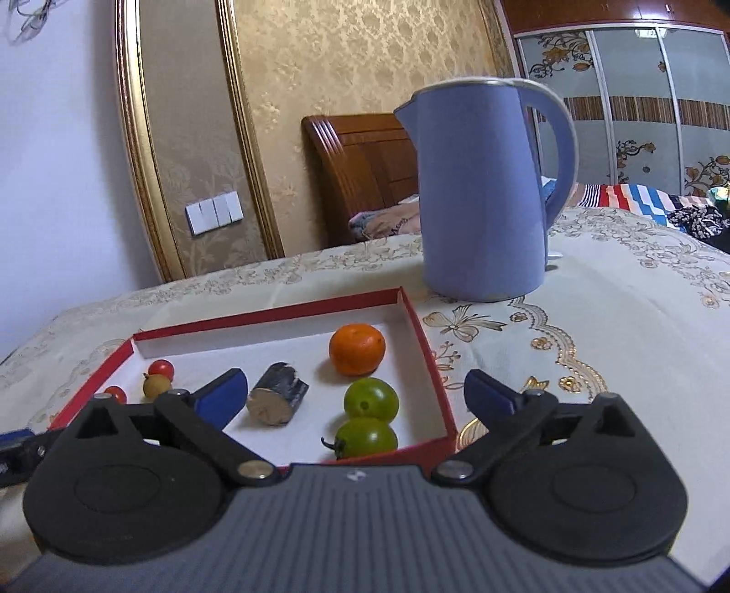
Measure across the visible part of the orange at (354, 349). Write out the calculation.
Real size ≈ 4.4 cm
Opposite edges: (329, 349), (385, 349)
Size in the image = 385 − 329 = 56 px
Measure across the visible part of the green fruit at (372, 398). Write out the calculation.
Real size ≈ 3.4 cm
Opposite edges: (345, 395), (399, 402)
Size in the image = √((399 − 345)² + (402 − 395)²) = 54 px
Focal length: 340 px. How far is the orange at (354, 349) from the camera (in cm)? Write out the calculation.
Depth = focal length × real size ÷ size in the image = 340 × 4.4 ÷ 56 = 26.7 cm
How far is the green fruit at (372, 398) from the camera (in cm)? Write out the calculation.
Depth = focal length × real size ÷ size in the image = 340 × 3.4 ÷ 54 = 21.4 cm
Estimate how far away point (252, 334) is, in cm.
33.9
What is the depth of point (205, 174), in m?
0.929
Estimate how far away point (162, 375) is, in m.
0.276
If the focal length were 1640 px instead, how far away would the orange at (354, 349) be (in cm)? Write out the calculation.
Depth = focal length × real size ÷ size in the image = 1640 × 4.4 ÷ 56 = 128.9 cm
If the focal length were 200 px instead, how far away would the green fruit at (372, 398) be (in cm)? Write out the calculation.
Depth = focal length × real size ÷ size in the image = 200 × 3.4 ÷ 54 = 12.6 cm
